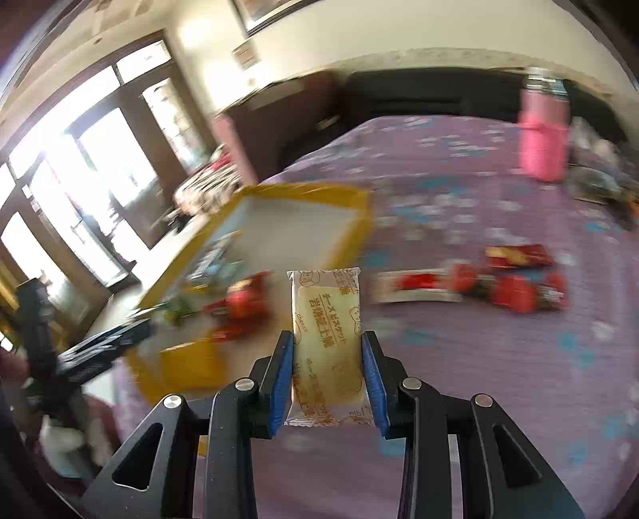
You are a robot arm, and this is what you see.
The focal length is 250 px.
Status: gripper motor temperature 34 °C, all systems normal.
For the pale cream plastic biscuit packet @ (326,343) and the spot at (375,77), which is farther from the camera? The spot at (375,77)
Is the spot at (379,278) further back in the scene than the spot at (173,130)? No
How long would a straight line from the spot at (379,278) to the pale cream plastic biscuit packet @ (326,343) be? 0.15m
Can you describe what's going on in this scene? A gripper with blue-lined black jaws is holding a small wrapped item above a table with a purple patterned cloth. On the table are a yellow-rimmed tray with packets in it, some red wrapped items and a pink bottle. Tall, bright windows are on the left, and dark seating is behind the table.
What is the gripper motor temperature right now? 34 °C
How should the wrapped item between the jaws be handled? Grip it gently by its sides so the wrapper and contents don't get crushed.
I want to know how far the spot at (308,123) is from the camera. 1.39m
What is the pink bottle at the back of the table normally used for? Holding drinks
